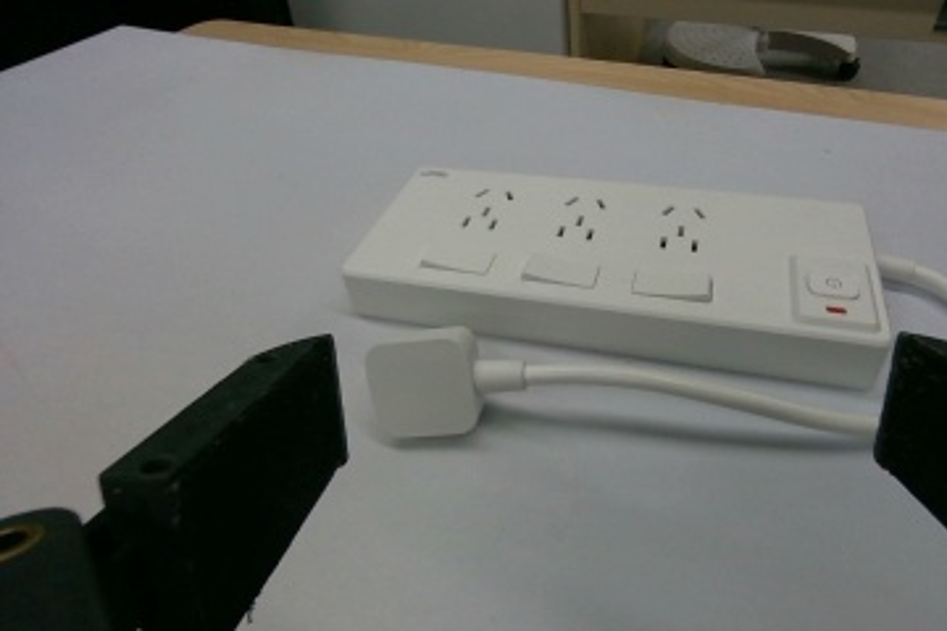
I'd like the real length of the power strip at (x=619, y=269), please. Reply in plain English. It measures roughly 20.9 cm.
hey which is further back, the power strip at (x=619, y=269) or the plug at (x=419, y=382)
Reply in plain English. The power strip is the farther one.
What is the Euclidean distance between the power strip at (x=619, y=269) and the plug at (x=419, y=382)? Reply in plain English. Looks like 8.9 cm.
